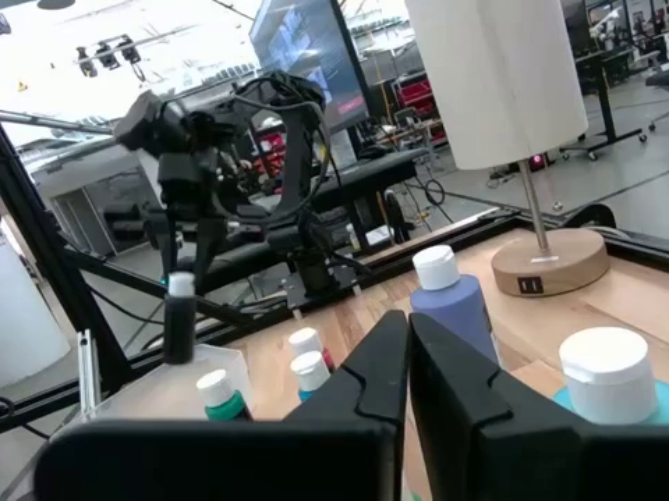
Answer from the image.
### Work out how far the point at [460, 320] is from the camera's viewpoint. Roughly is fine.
Approximately 347 mm.

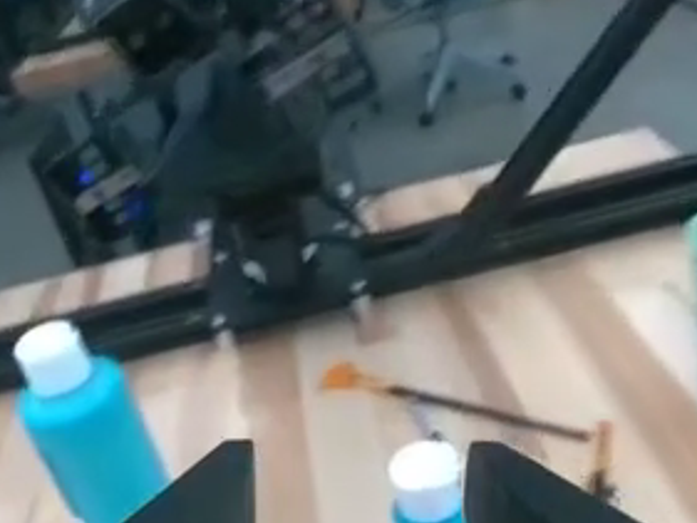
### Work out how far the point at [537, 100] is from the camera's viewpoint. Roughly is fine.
Approximately 3010 mm.

